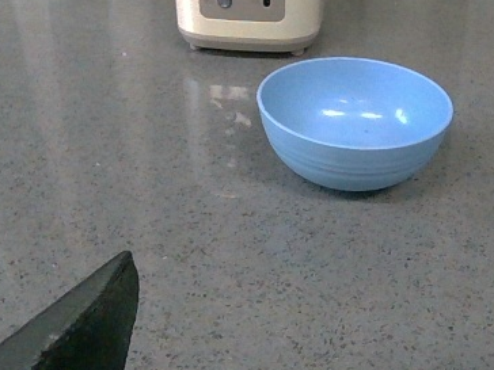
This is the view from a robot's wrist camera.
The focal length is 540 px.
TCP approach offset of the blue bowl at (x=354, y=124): 31.8 centimeters.
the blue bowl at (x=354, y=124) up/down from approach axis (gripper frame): 12.7 centimeters down.
